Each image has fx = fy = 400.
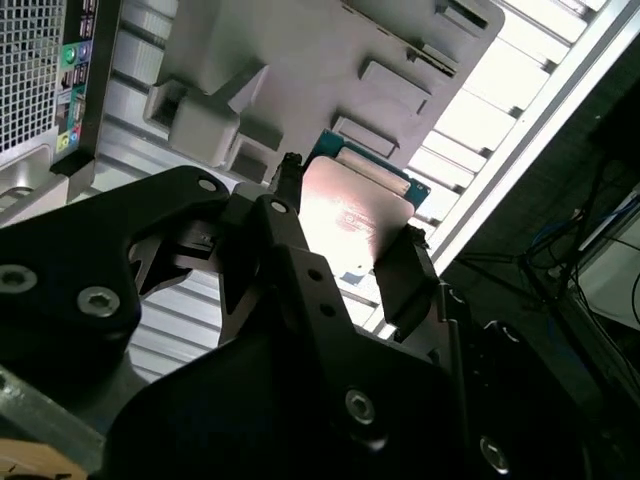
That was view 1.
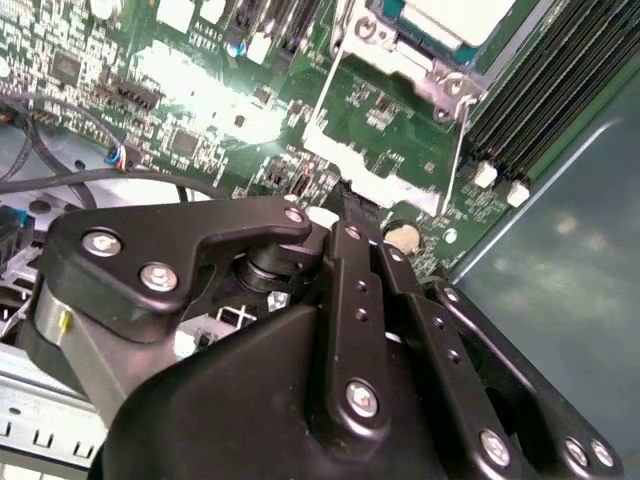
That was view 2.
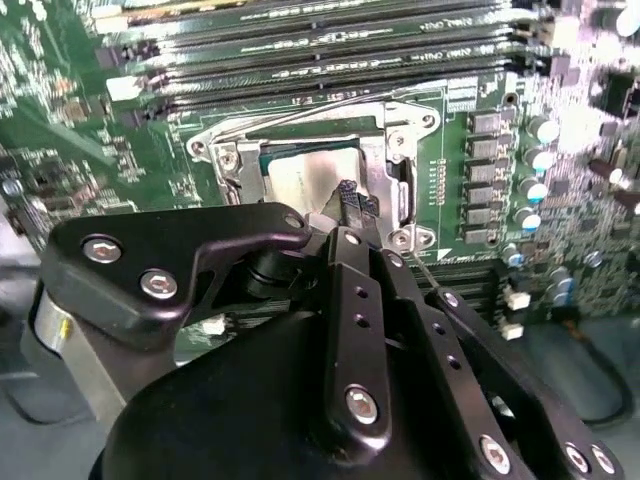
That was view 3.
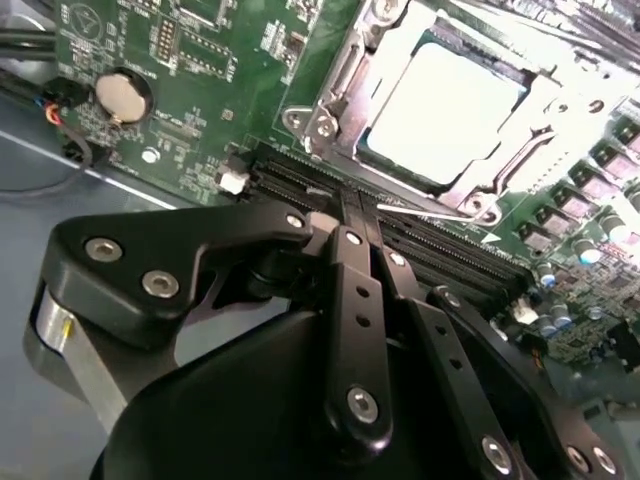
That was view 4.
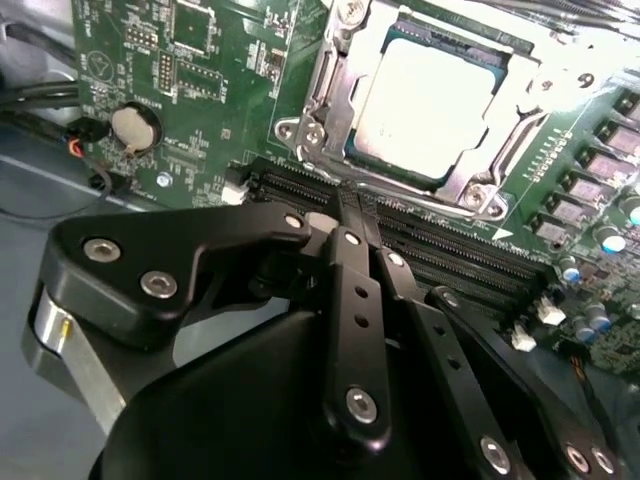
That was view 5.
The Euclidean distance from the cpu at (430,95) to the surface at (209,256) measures 9.7 cm.
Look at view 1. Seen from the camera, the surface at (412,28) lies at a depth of 29.3 cm.
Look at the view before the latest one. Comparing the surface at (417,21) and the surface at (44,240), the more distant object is the surface at (44,240).
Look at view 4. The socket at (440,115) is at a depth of 14.1 cm.
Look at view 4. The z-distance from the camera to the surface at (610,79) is 13.2 cm.
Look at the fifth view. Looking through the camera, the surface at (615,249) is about 15.5 cm away.
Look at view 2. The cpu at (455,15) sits 15.5 cm from the camera.
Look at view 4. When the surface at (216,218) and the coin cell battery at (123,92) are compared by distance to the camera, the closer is the surface at (216,218).
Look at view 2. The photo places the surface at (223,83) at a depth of 17.8 cm.
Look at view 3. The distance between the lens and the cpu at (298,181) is 16.3 cm.
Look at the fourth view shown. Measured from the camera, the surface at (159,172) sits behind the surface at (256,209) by 7.7 cm.
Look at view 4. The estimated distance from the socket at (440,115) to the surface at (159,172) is 12.6 cm.
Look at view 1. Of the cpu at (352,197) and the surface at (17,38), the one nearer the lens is the cpu at (352,197).
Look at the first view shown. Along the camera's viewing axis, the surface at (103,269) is 6.8 cm out.
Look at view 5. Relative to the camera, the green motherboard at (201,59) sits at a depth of 15.7 cm.
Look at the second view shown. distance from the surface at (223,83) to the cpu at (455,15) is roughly 10.1 cm
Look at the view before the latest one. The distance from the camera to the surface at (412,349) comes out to 9.0 cm.
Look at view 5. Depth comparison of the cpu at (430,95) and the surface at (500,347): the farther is the cpu at (430,95).
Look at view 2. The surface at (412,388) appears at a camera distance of 8.1 cm.
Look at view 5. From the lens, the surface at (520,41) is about 12.8 cm away.
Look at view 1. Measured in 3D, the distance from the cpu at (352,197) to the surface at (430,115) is 21.8 cm.
